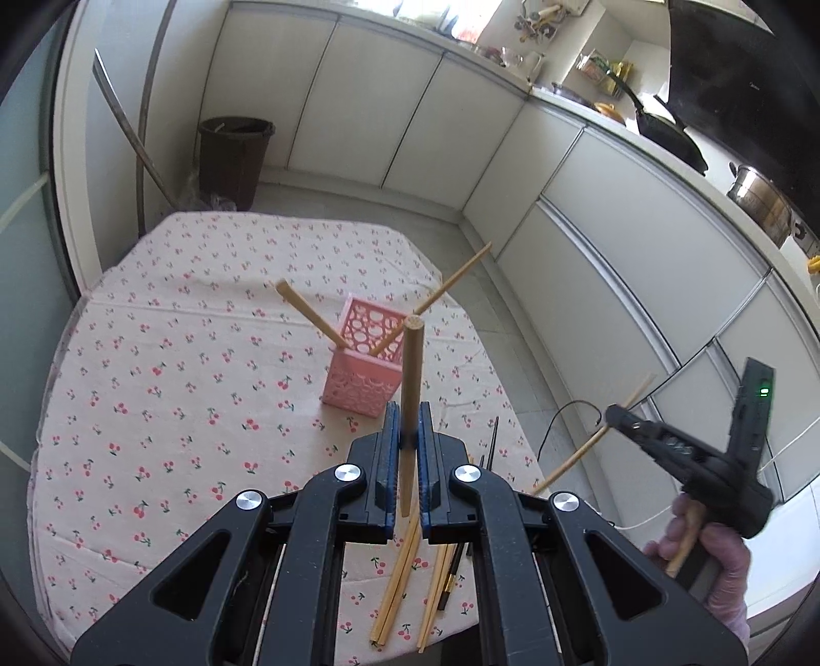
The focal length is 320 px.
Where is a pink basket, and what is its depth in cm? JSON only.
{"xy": [360, 384], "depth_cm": 30.5}
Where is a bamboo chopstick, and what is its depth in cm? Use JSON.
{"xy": [388, 338], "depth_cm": 32.2}
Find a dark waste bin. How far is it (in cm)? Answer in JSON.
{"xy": [234, 144], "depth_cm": 68.6}
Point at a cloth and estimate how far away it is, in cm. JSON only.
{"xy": [189, 378], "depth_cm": 28.0}
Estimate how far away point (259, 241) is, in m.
0.454
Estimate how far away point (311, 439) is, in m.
0.302
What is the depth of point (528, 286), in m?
1.018
